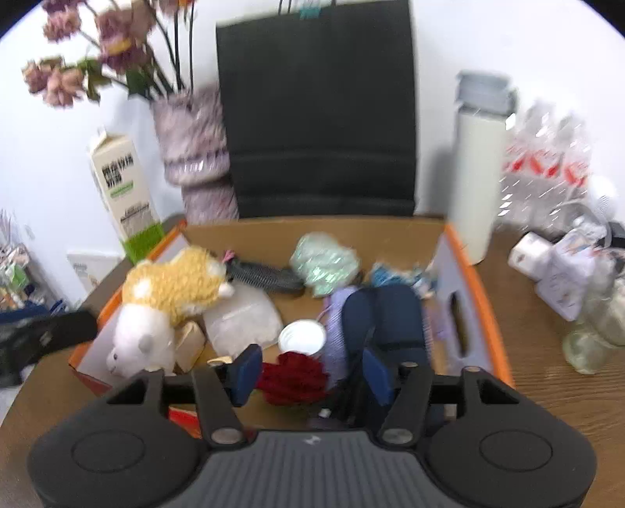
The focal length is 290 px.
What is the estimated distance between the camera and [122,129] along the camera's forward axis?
474 millimetres

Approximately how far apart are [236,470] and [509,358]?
271mm

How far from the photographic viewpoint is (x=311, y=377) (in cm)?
20.7

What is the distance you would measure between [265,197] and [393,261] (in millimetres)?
196

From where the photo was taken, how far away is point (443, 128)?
0.359 metres

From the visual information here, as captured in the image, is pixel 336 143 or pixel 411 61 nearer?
pixel 411 61

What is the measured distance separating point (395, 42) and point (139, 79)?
0.352 metres

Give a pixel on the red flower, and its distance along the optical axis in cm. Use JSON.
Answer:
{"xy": [293, 377], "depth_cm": 20.6}

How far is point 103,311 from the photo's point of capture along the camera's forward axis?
0.220m

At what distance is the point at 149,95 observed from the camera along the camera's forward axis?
32.0cm

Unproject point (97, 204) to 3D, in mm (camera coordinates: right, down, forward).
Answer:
(-623, -220, 642)

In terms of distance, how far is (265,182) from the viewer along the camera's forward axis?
14.86 inches

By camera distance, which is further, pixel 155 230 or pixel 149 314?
pixel 155 230

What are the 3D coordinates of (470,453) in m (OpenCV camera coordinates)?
(0.032, 0.035, 0.046)

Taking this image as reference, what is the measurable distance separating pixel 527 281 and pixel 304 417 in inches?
12.29

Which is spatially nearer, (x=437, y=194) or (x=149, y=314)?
(x=149, y=314)

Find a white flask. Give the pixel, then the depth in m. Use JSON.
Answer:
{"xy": [479, 180], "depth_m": 0.265}

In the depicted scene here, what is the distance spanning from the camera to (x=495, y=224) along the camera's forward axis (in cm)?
39.5

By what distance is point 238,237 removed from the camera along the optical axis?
33.6cm
